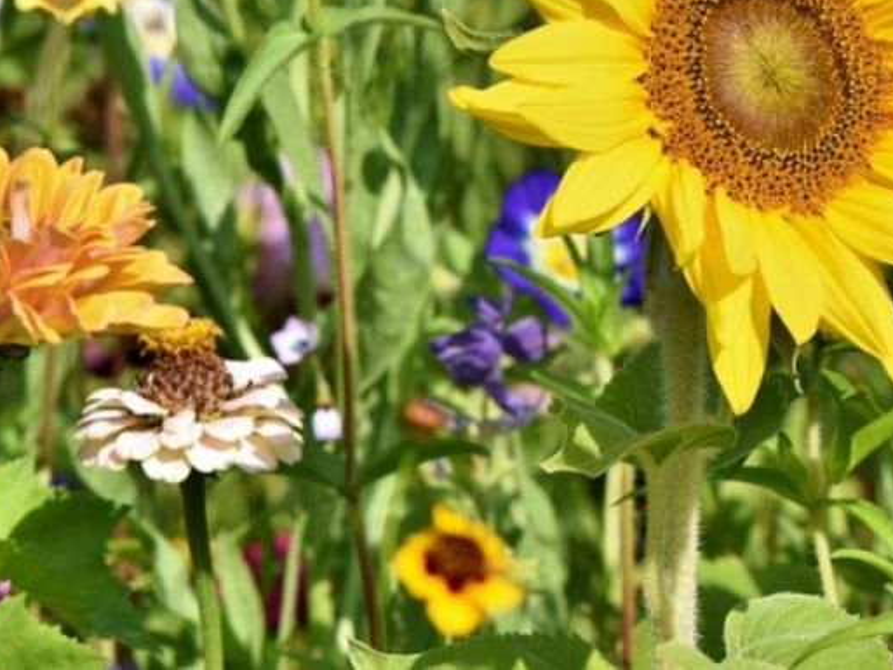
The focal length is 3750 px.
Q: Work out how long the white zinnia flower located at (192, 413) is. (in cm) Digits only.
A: 4
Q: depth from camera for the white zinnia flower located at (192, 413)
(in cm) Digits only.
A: 71
